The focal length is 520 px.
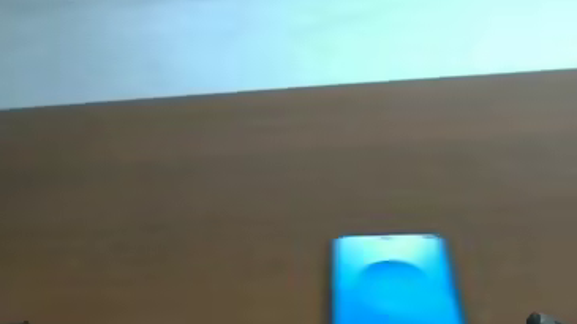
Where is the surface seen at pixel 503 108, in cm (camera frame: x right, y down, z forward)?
(22.3, -5.5, 53.1)

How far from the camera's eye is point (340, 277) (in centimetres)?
33.3

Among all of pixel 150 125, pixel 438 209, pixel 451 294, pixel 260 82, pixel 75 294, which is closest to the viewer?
pixel 451 294

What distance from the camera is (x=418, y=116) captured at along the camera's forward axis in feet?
1.75

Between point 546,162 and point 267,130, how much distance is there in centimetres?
26.2

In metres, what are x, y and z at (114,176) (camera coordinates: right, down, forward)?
(-0.162, 0.013, 0.477)

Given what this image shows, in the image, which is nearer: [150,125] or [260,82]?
[150,125]

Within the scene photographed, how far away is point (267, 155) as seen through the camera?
1.598 ft

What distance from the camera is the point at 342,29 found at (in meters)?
0.58

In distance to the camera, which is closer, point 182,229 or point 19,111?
point 182,229

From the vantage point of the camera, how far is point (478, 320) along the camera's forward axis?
0.990 ft

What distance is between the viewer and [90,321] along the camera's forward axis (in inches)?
12.75

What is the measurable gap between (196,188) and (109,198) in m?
0.08

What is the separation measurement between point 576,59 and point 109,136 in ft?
1.76

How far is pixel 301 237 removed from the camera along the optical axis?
1.251 ft

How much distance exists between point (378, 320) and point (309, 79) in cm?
36.9

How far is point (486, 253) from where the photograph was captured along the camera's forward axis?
351 millimetres

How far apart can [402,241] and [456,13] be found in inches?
12.84

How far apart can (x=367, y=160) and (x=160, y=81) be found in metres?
0.29

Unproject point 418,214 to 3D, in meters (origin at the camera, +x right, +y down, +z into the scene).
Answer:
(0.099, 0.040, 0.393)

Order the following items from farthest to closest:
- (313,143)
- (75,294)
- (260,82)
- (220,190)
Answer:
(260,82)
(313,143)
(220,190)
(75,294)

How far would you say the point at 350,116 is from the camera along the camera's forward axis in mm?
545

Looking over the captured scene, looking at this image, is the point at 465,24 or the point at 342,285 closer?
the point at 342,285
